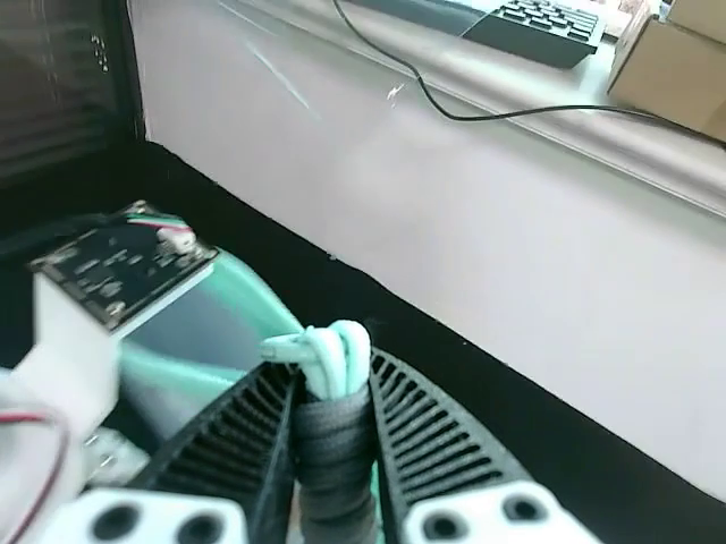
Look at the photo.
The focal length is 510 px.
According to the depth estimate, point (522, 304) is 537 mm from the camera.
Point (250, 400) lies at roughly 104 mm from the camera.
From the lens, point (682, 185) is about 391 mm away.
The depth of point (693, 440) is 499 mm.
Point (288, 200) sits 673 mm from the camera.
